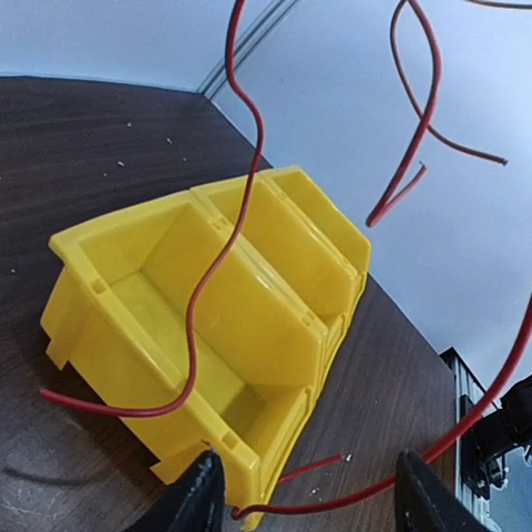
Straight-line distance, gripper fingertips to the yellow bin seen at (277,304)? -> 15.9 cm
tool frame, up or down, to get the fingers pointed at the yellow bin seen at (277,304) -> down
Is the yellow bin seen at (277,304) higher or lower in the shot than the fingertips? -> higher
